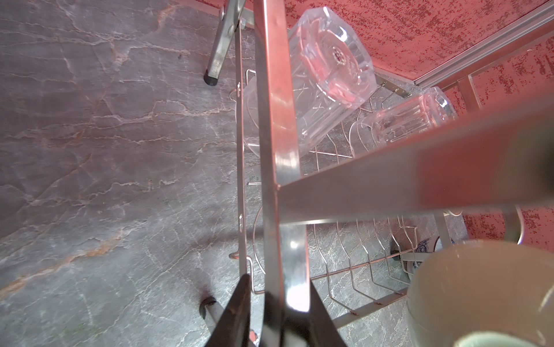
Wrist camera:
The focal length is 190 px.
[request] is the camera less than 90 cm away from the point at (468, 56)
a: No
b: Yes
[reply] b
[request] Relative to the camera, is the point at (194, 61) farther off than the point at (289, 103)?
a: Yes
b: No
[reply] a
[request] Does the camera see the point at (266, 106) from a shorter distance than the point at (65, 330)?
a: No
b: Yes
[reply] b
